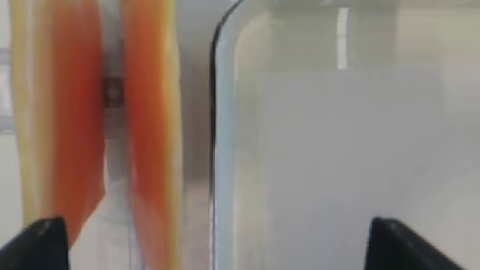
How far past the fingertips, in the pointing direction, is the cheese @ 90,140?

Approx. 8.1 cm.

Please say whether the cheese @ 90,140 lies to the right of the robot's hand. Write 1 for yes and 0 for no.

0

